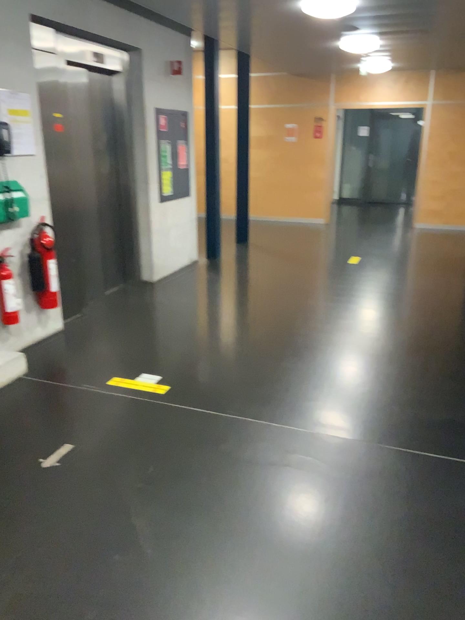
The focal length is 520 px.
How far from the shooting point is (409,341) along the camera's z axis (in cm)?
396

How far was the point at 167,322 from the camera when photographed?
4.38 m

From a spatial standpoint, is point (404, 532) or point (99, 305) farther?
point (99, 305)

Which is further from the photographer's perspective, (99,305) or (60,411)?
(99,305)

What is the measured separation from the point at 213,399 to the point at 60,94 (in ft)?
9.63

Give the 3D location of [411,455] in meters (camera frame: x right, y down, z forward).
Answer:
(0.89, 0.75, 2.55)

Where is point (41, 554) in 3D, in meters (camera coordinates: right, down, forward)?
(-0.71, 0.94, 1.93)

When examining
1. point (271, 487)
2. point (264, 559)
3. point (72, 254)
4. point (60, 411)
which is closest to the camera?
point (264, 559)

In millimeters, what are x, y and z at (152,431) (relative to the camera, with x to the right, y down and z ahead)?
(-420, 681, 2748)

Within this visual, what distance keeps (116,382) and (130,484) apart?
104cm

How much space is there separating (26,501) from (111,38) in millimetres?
3758

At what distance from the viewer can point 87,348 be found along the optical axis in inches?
149

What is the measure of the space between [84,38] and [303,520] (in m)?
3.87

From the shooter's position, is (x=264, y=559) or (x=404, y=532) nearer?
(x=264, y=559)

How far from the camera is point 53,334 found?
399 centimetres

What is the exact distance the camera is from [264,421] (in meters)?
2.86

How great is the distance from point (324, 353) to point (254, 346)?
1.72 feet

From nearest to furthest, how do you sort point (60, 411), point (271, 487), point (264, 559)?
point (264, 559) → point (271, 487) → point (60, 411)

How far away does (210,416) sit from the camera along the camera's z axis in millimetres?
2906

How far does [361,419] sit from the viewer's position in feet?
9.41

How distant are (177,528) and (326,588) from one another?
2.04 feet

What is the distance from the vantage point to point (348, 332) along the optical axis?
4.15 meters

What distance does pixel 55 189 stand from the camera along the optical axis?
165 inches
